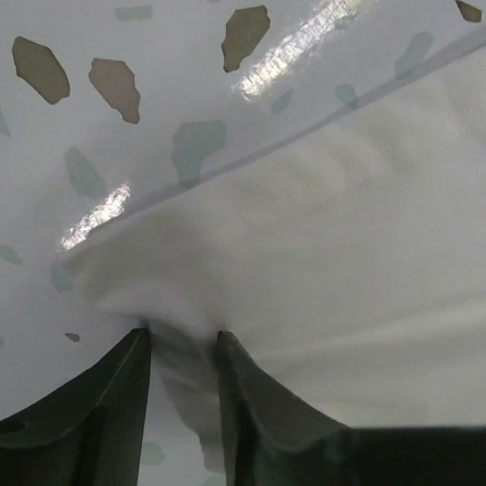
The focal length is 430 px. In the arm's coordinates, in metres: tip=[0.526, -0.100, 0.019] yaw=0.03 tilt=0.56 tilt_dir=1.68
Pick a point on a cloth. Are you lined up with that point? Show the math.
Cloth: pixel (374, 258)
Going straight down, the gripper lands at: (183, 334)
Error right in the picture ≈ 0.063 m
Error up in the picture ≈ 0.029 m
Picture right, in the arm's axes = (cos(yaw), sin(yaw)) = (cos(0.03), sin(0.03)) = (1.000, 0.030)
Picture up, in the arm's axes = (-sin(yaw), cos(yaw)) = (-0.030, 1.000)
Move = error right × picture right + error up × picture up = 0.063 × (1.000, 0.030) + 0.029 × (-0.030, 1.000) = (0.062, 0.031) m
Target = tip + move = (0.526, -0.100) + (0.062, 0.031) = (0.588, -0.069) m
Distance to move = √(0.062² + 0.031²) = 0.069 m
Lined up (within 0.02 m)? 0.069 ≥ 0.02, so no
